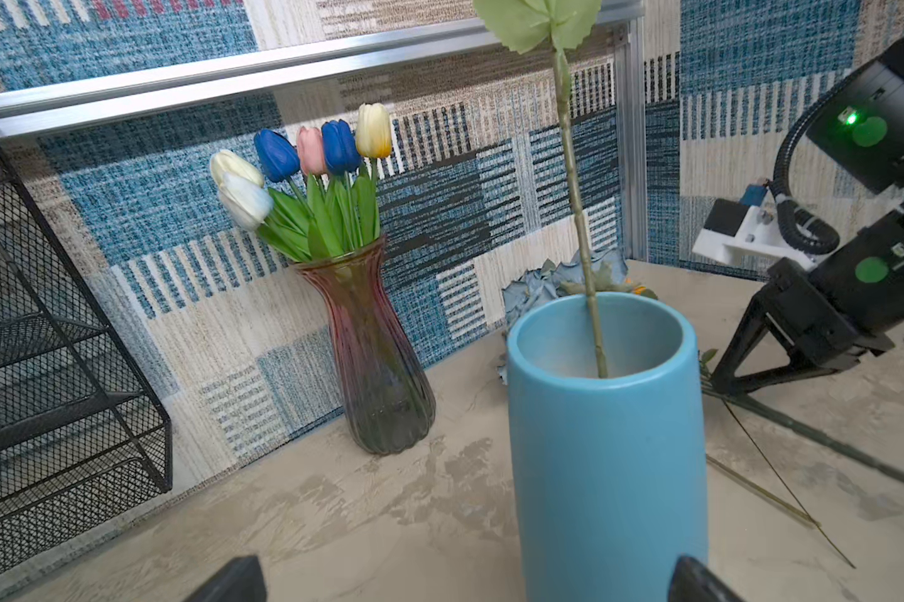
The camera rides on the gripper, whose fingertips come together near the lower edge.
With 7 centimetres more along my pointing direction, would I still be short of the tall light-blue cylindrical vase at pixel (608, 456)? no
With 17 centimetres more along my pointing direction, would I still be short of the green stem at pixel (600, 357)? no
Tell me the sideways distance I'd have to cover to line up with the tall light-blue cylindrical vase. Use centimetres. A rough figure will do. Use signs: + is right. 5
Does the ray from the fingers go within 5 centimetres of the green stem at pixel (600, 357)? no
